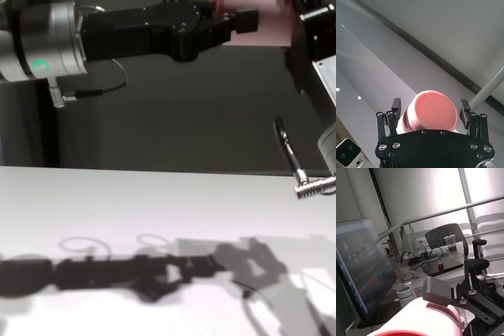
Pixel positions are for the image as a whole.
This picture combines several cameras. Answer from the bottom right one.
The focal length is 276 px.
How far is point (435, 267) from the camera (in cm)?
184.1
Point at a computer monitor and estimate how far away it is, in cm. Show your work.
Location: (356, 264)
Edges: (342, 222), (380, 300)
Span in pixels = sqrt((380 - 342)**2 + (300 - 222)**2) = 87 px
True span ~ 35.7 cm
Distance = focal length * true span / span in pixels = 276 * 35.7 / 87 = 113.3 cm
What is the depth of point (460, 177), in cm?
301.7
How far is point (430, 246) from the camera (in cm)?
295.8
